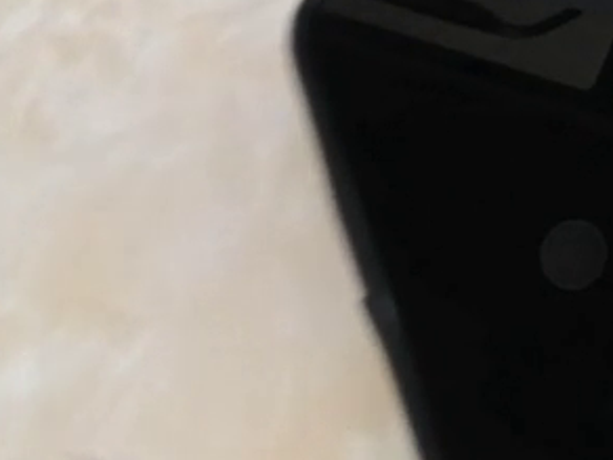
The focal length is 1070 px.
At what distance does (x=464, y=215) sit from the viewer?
6.69 inches

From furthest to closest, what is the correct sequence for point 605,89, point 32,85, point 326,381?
point 32,85
point 326,381
point 605,89

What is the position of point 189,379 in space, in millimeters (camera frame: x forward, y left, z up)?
(196, 21, -28)

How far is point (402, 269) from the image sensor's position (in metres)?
0.172

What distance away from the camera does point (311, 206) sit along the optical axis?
0.194m

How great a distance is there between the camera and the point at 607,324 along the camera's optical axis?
157mm

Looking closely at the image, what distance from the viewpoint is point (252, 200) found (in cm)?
19.9

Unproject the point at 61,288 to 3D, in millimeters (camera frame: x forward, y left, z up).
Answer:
(212, 49, -12)

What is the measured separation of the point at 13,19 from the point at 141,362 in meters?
0.088

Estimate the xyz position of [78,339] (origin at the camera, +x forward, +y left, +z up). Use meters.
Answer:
(0.208, 0.045, -0.022)

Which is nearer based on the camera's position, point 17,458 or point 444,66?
point 444,66

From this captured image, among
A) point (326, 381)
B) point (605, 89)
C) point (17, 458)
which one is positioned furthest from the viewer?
point (17, 458)

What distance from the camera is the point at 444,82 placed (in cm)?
17.6

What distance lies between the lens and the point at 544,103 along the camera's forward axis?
168 mm

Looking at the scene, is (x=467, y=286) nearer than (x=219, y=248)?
Yes

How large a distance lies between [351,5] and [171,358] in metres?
0.073

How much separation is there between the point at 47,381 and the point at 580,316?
10.7cm

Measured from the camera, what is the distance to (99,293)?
20.9 centimetres

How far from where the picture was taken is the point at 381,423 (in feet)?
0.589

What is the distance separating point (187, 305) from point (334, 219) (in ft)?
0.107

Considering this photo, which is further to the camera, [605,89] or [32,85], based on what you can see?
[32,85]

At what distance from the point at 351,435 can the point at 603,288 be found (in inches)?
1.99
